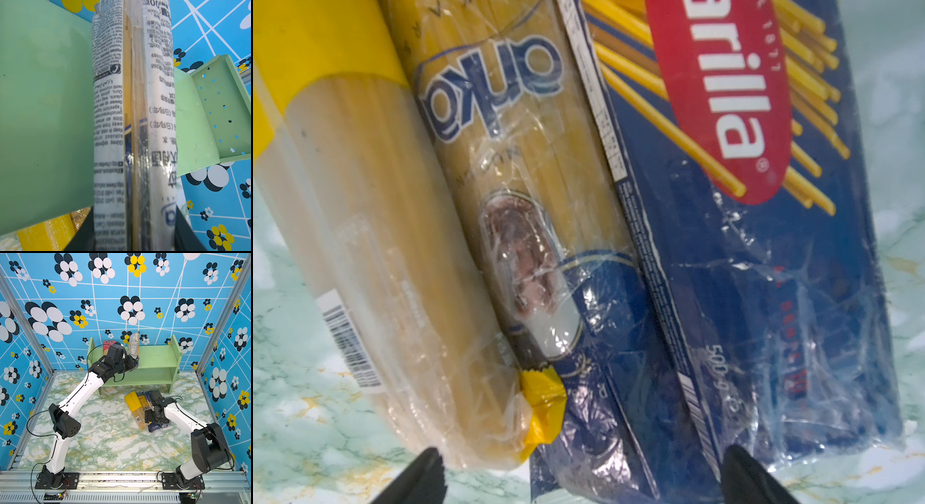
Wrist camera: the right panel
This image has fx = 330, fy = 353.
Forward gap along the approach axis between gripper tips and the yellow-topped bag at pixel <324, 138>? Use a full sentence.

In the gripper's forward direction, the gap from the tips to the yellow-topped bag at pixel <324, 138> measures 3.5cm.

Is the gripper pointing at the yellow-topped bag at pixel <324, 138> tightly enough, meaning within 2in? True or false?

False

